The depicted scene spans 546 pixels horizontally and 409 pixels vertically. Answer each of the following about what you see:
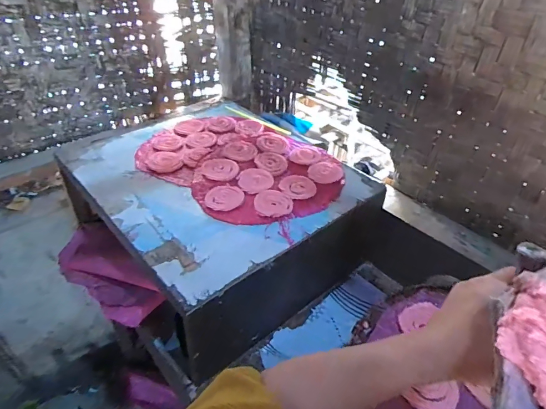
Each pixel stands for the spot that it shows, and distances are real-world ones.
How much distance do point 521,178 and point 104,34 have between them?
1.20 metres

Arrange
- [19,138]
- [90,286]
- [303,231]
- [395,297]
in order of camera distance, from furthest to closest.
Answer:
[19,138]
[90,286]
[303,231]
[395,297]

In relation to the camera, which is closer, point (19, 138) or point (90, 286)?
point (90, 286)

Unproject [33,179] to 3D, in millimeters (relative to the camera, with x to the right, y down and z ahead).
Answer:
(-748, -79, 1180)

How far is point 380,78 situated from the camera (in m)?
1.02

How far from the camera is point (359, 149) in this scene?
1.25 metres

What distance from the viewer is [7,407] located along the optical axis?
1305mm

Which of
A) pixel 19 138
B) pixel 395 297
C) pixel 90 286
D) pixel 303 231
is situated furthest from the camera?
pixel 19 138

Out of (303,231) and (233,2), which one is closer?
(303,231)

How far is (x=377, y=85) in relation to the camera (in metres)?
1.03

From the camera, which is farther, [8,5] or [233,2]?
[233,2]

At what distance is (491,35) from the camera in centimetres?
74.4

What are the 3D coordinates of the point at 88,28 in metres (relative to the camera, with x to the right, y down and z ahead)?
(-0.548, -0.523, 1.122)

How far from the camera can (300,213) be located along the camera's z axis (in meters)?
0.78

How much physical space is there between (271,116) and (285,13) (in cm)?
37.1

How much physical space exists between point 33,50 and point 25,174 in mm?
362

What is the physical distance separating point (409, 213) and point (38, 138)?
1.14m

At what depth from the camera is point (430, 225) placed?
3.220 feet

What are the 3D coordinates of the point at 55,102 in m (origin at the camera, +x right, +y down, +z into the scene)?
(-0.676, -0.319, 1.177)

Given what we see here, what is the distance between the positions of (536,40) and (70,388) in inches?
70.27

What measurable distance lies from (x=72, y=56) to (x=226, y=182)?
70.1 centimetres

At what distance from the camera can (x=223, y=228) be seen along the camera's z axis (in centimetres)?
75.1

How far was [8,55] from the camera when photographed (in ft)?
3.44
